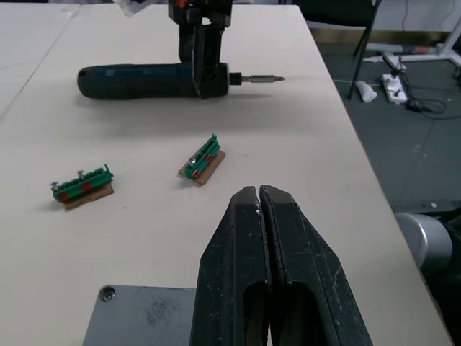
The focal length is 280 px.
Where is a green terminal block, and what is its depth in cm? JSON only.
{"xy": [199, 161], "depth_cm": 25.4}
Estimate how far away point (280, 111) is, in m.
0.331
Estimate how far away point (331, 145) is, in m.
0.298
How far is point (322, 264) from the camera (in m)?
0.063
